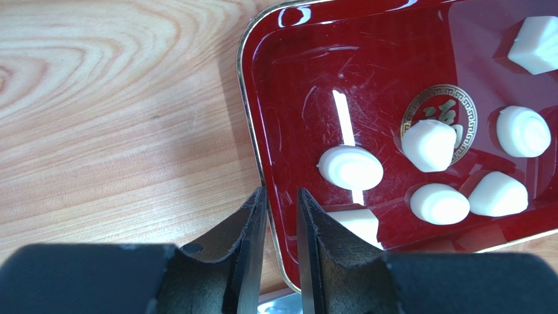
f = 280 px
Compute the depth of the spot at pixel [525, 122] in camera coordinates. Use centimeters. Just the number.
17.9
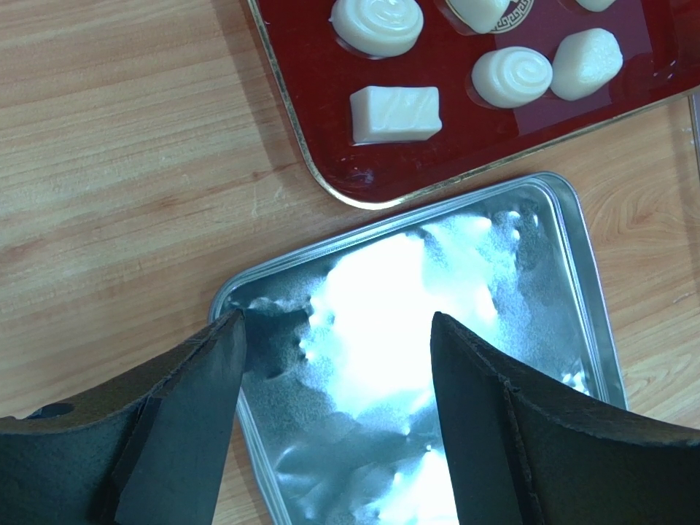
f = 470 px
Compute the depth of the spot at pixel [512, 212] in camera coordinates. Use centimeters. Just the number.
23.5
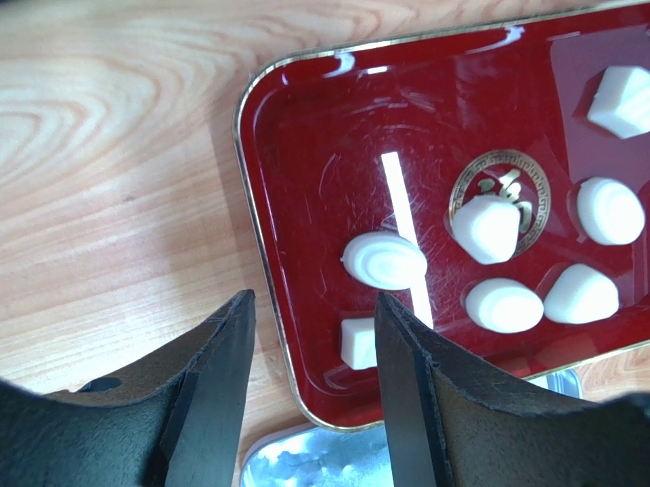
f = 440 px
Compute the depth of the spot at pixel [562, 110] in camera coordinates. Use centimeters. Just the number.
21.7
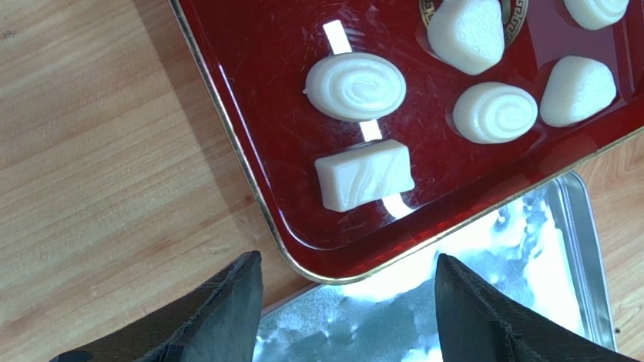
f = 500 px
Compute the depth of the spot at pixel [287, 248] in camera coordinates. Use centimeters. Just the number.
18.4
